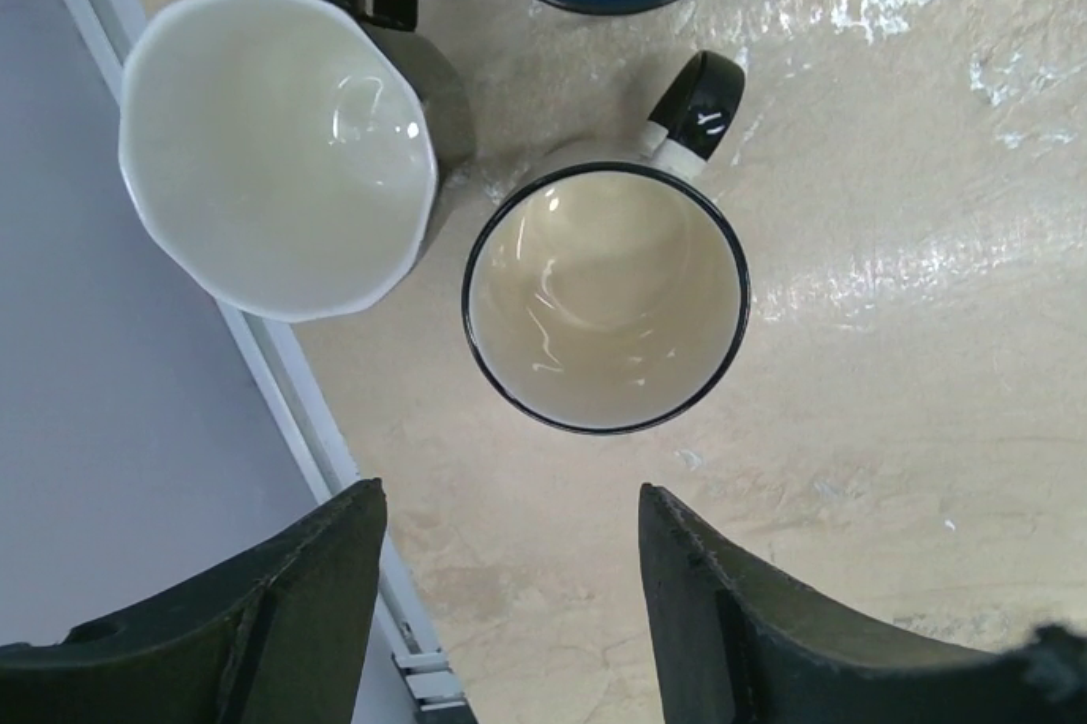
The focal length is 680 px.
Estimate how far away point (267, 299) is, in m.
0.188
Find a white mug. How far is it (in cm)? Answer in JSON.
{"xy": [604, 282], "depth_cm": 29.5}
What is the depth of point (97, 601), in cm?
25.8
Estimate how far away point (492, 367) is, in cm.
22.2
